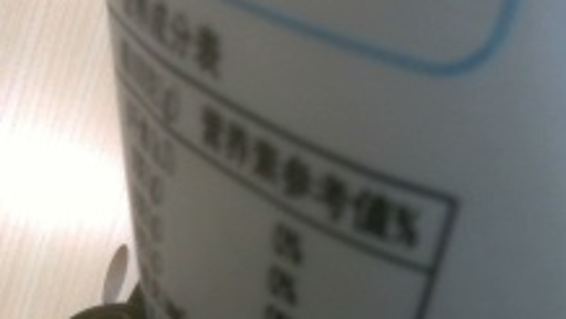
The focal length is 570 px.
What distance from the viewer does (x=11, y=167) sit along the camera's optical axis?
239 mm

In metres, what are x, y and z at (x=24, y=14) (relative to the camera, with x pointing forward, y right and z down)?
(0.227, -0.102, -0.057)

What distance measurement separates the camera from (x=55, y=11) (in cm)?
25.2

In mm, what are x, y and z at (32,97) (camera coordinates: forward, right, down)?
(245, -107, -26)

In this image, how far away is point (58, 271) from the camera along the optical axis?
1.010ft

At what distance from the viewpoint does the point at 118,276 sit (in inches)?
16.59

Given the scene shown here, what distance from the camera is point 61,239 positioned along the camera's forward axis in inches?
12.00

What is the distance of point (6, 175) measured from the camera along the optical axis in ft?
0.774

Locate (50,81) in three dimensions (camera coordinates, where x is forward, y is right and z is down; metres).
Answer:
(0.258, -0.105, -0.035)

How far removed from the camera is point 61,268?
313 millimetres

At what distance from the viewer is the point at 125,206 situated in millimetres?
407

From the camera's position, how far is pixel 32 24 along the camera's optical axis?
0.234 m
